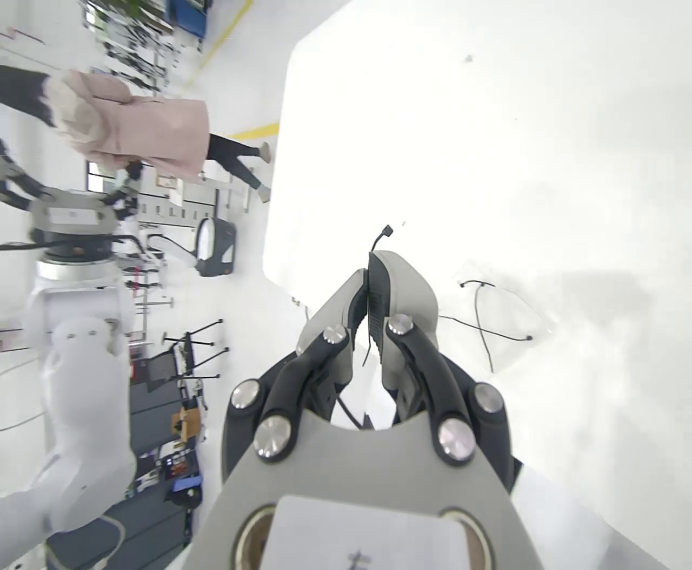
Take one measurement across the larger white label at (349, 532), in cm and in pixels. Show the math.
Physical span ≈ 3.5 cm
Edges: (270, 532), (464, 532)
Apparent span = 464 - 270 = 194 px
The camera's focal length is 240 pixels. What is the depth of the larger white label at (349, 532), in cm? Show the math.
Depth = focal length · physical span / apparent span = 240 · 3.5 / 194 = 4.3 cm
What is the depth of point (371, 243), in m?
0.395
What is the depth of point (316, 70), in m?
0.522
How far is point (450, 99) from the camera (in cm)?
30.1
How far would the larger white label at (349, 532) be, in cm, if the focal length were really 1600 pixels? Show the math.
Depth = focal length · physical span / apparent span = 1600 · 3.5 / 194 = 28.9 cm
